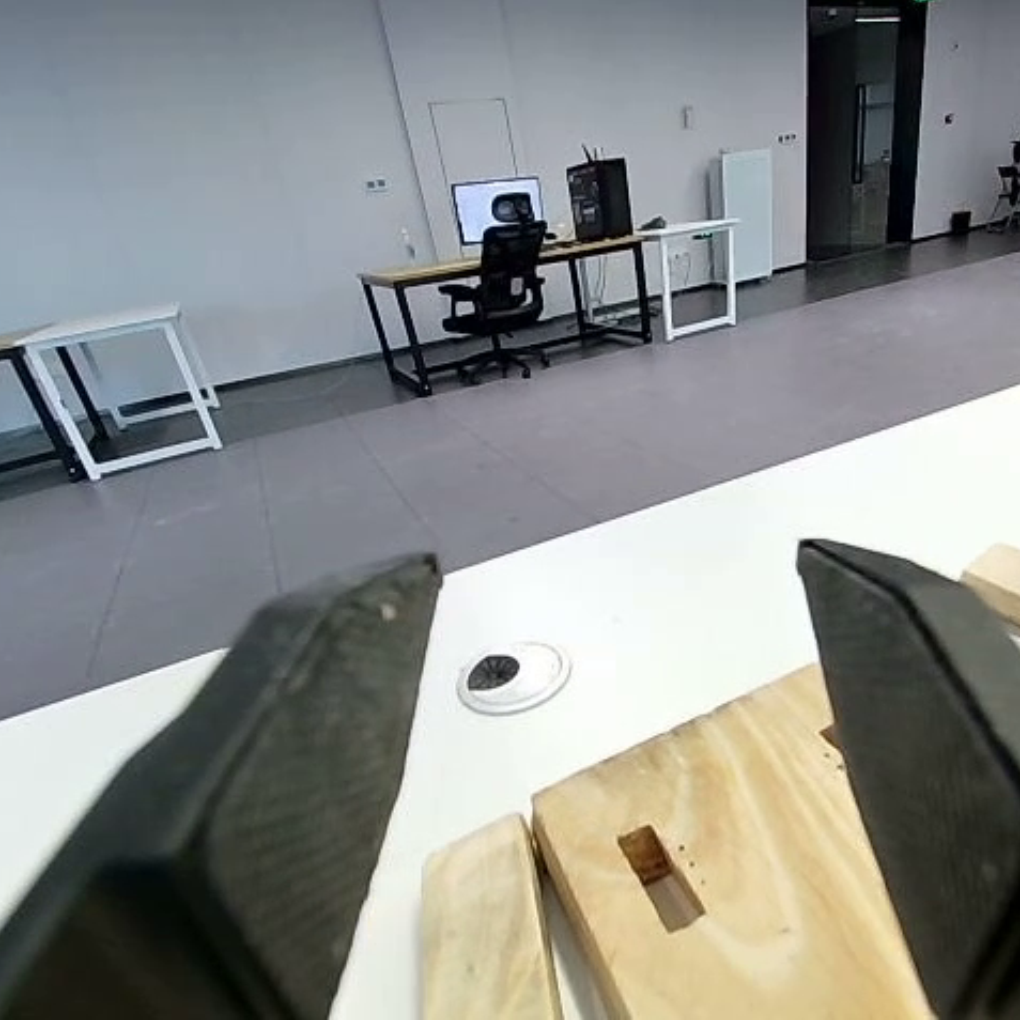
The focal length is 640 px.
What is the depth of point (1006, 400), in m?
0.600
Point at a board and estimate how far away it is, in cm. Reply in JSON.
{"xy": [488, 954], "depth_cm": 19.0}
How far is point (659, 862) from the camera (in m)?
0.201
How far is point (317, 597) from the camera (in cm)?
7.0
